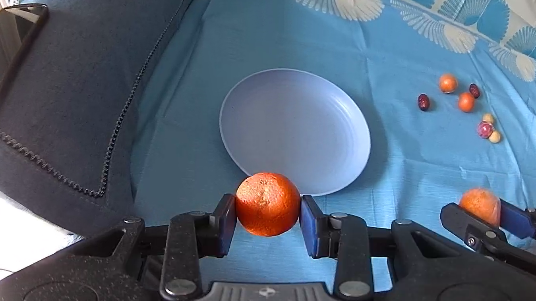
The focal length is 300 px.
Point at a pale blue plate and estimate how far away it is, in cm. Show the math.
Pixel: (290, 123)
Edges: (222, 104), (368, 155)
Size in pixels = √((368 - 222)² + (155 - 104)²) = 155 px
Physical size ≈ 19.9 cm
Distance = focal length × physical size / size in pixels = 300 × 19.9 / 155 = 38.5 cm
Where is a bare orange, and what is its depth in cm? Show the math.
Pixel: (268, 200)
Edges: (268, 172), (268, 236)
Size in pixels = 236 - 172 = 64 px
Physical size ≈ 3.1 cm
Distance = focal length × physical size / size in pixels = 300 × 3.1 / 64 = 14.5 cm
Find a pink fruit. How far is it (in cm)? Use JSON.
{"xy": [484, 128], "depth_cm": 44.3}
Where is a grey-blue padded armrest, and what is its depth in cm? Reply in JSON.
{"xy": [118, 1], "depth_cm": 30.1}
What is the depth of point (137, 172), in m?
0.31
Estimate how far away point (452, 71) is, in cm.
54.9
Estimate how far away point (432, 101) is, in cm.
48.3
